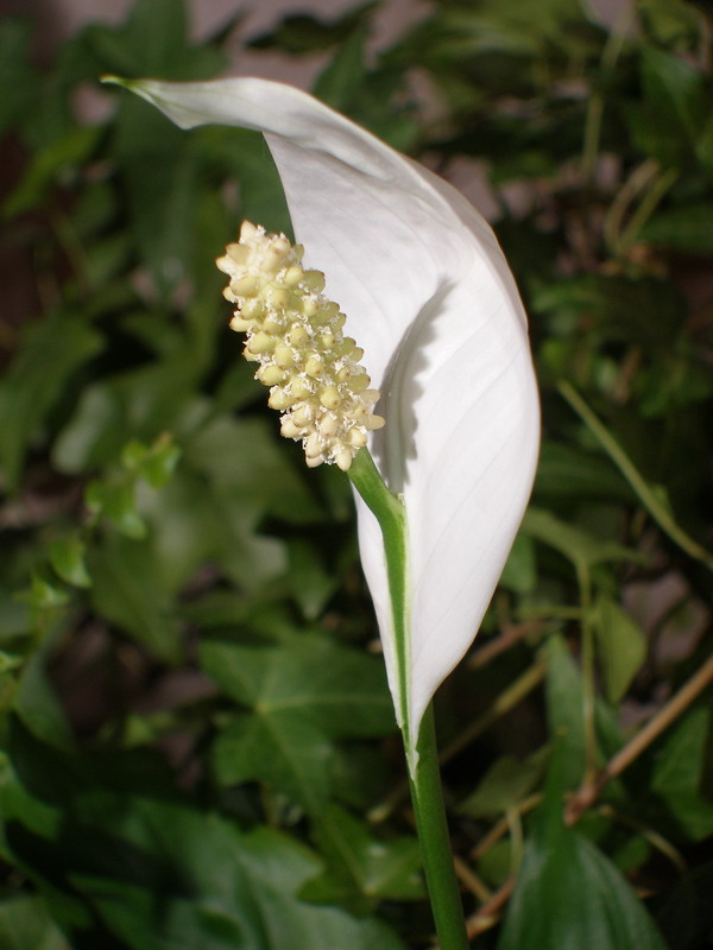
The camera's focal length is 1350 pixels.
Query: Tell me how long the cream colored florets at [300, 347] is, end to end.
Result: Approx. 38mm.
